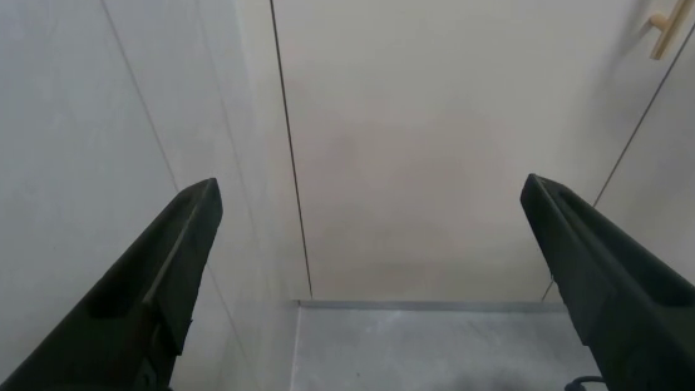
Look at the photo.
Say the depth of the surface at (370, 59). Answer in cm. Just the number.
42.7
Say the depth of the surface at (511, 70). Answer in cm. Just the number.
43.5
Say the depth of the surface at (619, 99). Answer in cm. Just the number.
46.0
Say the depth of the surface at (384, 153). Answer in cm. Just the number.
50.6
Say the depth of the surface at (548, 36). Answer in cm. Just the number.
41.2
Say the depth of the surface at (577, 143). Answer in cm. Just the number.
49.9
